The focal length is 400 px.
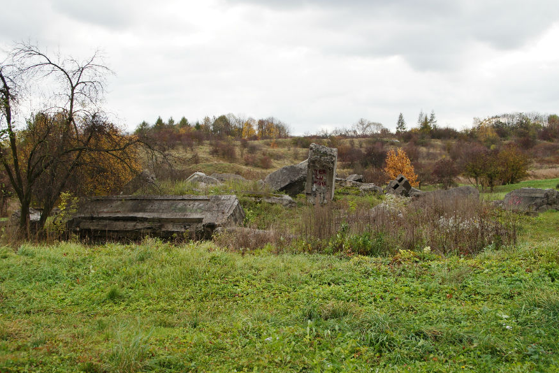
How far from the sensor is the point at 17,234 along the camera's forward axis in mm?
10165

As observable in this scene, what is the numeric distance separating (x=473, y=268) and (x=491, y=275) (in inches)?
16.1

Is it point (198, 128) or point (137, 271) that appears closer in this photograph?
point (137, 271)

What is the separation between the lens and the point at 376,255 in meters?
7.70

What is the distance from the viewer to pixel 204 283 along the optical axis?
6096 millimetres

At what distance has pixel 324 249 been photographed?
8182 millimetres

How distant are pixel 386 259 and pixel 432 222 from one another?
2.08 meters

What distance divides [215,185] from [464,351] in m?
14.3

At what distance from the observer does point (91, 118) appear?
34.1 ft

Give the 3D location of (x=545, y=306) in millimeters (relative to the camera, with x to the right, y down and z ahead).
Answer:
(2898, 1303, 4220)

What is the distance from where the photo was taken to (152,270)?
257 inches

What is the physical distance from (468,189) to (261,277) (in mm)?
12705

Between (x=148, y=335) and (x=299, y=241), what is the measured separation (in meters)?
5.03

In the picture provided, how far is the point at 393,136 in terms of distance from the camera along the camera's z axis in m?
59.0

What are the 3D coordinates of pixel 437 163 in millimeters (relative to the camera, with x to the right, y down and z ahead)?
(11539, -1669, 28772)

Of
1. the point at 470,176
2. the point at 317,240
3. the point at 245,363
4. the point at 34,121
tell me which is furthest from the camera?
the point at 470,176

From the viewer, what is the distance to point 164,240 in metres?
10.6

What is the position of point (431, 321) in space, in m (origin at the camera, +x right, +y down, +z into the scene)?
(1.62, 1.44, 4.16)

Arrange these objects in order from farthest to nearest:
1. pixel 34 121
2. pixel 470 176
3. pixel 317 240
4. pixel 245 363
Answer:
pixel 470 176
pixel 34 121
pixel 317 240
pixel 245 363

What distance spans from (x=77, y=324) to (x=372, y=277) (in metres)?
4.02

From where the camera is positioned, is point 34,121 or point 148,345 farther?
point 34,121

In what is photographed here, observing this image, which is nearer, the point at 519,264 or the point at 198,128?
the point at 519,264

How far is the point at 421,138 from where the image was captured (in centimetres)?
5490
